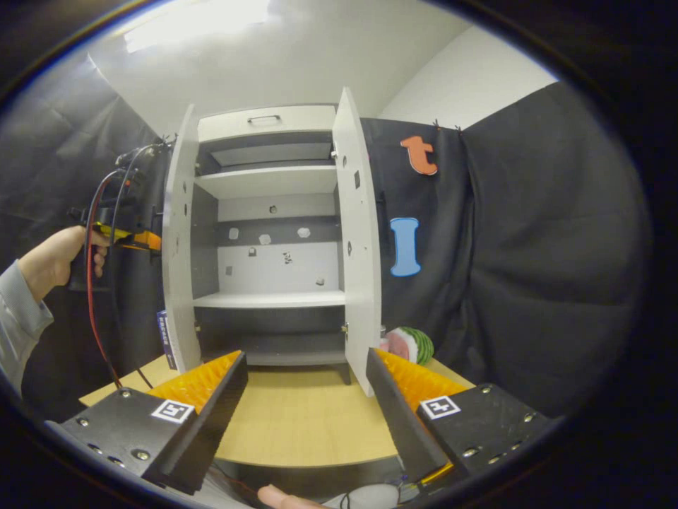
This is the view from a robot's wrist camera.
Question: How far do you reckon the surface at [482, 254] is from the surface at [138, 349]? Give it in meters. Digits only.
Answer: 1.852

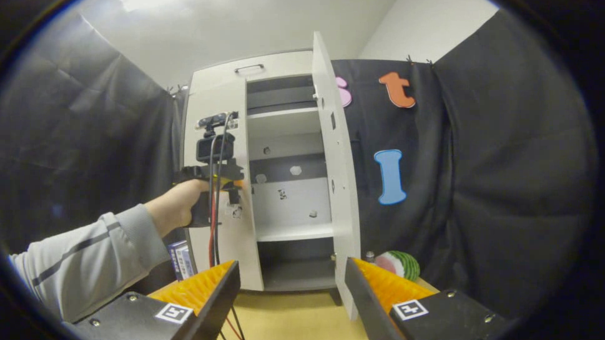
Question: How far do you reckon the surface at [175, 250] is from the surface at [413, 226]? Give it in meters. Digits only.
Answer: 1.158

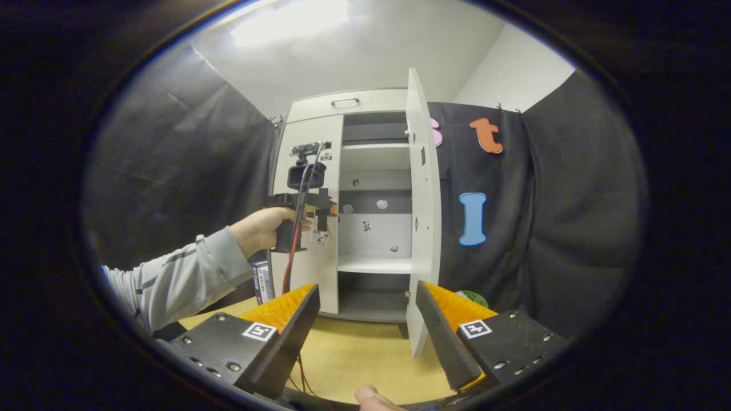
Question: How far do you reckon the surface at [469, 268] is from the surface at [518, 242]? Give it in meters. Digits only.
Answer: 0.349

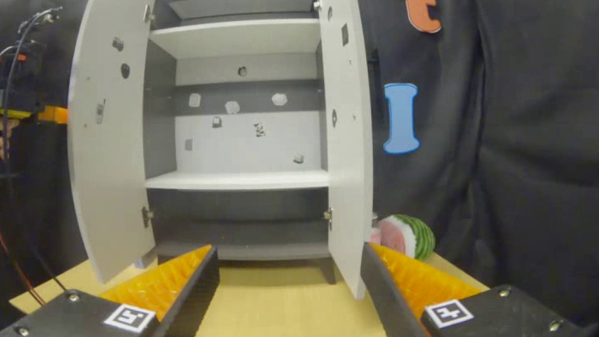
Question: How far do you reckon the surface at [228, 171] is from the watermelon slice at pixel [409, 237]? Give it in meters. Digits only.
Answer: 0.643

